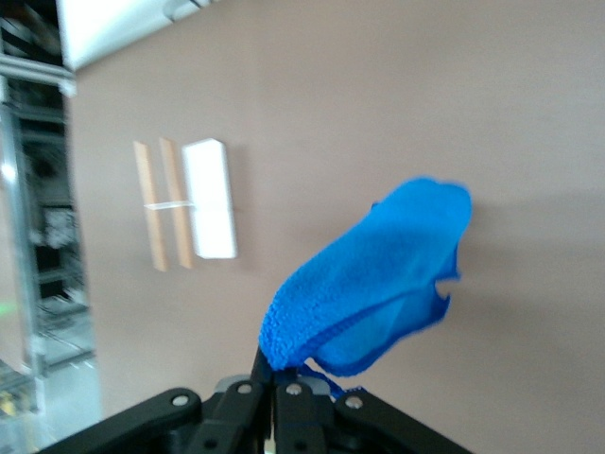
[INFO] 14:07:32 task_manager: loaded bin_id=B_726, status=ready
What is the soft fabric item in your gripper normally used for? Wiping and cleaning surfaces
Pixel (197, 425) — depth? Reply in plain English. Close to 108 mm.
Depth to pixel (413, 312), please. Reply in plain English. 157 mm, roughly.
Could you estimate how far pixel (427, 105) is from the camera? Reply in plain English. The camera is 504 mm from pixel (427, 105).
Would you say the towel at (372, 279) sits under 300 mm away from the camera? Yes or no? Yes
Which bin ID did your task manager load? B_726
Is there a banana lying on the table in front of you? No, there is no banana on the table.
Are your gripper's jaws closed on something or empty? Closed on something
